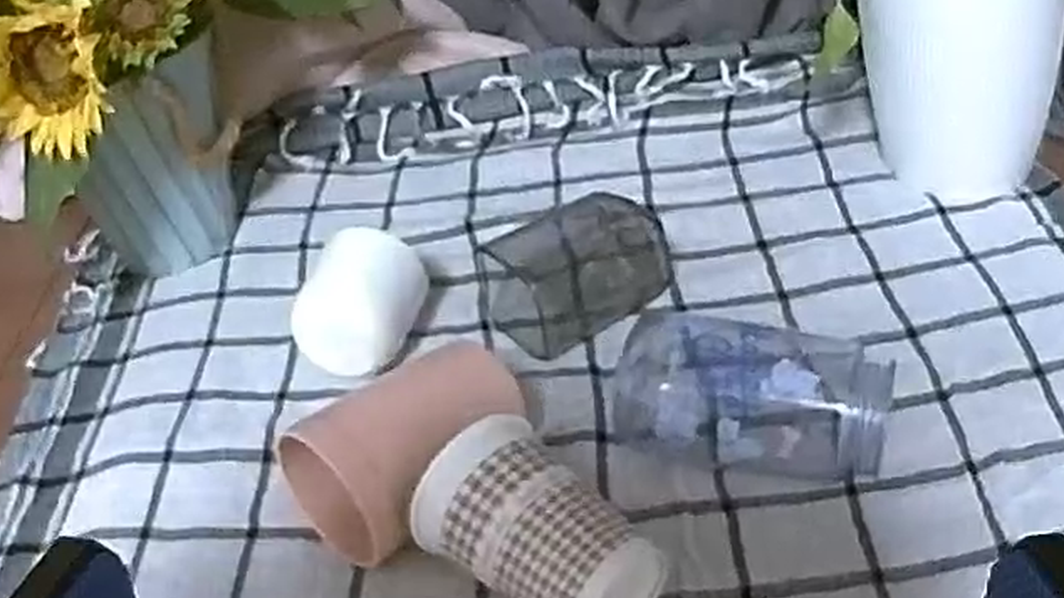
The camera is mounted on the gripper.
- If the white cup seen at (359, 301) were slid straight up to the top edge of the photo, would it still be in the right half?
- no
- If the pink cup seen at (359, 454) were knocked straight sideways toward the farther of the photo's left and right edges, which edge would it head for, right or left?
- right
